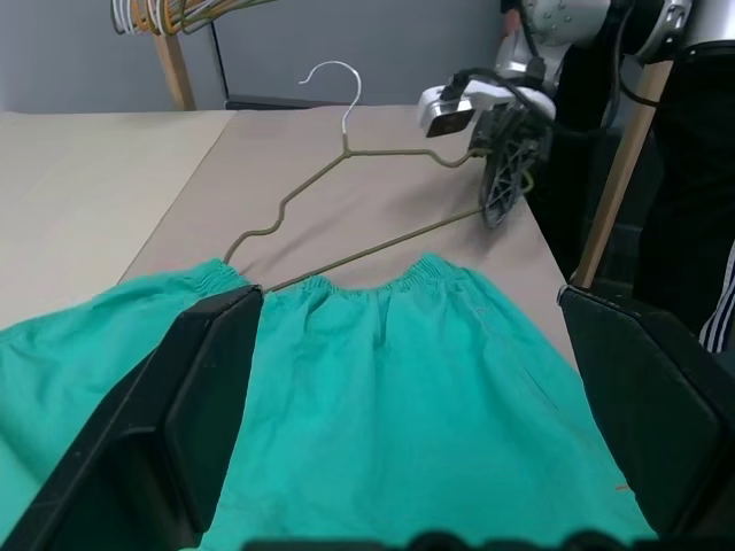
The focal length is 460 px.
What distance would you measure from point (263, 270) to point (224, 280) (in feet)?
0.13

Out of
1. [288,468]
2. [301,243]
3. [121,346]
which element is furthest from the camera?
[301,243]

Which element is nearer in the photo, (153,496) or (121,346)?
(153,496)

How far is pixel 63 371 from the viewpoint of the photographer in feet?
1.00

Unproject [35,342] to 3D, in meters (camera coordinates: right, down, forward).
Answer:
(-0.234, 0.045, 0.320)

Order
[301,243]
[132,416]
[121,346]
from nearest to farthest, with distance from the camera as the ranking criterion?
[132,416] → [121,346] → [301,243]

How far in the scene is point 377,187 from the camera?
499 millimetres

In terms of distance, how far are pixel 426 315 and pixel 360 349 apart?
0.185 feet

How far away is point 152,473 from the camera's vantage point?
6.3 centimetres

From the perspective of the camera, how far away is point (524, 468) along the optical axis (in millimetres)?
237

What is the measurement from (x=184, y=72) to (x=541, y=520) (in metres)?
0.80

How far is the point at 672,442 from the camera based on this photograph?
68 mm

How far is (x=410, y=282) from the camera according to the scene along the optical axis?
35.1cm

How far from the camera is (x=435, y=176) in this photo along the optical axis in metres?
0.52

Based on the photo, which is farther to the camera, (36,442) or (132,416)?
(36,442)

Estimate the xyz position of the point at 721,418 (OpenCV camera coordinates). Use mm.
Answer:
(48, 19, 60)

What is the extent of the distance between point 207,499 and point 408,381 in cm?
21.5

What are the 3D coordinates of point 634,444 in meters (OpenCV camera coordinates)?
(0.047, 0.029, 0.077)

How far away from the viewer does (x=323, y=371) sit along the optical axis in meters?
0.28

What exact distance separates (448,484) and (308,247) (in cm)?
24.6

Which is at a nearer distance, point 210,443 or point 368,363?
point 210,443

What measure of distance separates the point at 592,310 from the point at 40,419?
31.8cm

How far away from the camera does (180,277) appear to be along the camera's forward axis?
1.187 feet
